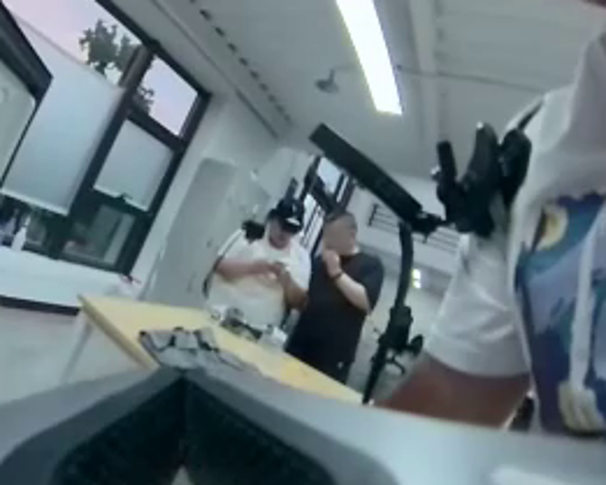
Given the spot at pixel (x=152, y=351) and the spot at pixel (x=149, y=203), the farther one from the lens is the spot at pixel (x=149, y=203).
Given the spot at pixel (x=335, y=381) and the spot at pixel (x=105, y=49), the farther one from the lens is the spot at pixel (x=105, y=49).
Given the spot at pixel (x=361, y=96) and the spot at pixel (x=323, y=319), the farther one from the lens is the spot at pixel (x=361, y=96).
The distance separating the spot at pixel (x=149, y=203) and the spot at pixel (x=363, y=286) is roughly two hundred eighteen centimetres.
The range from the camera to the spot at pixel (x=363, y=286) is one hundred seventy-six centimetres.
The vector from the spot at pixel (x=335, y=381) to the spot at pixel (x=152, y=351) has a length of ninety-nine centimetres.
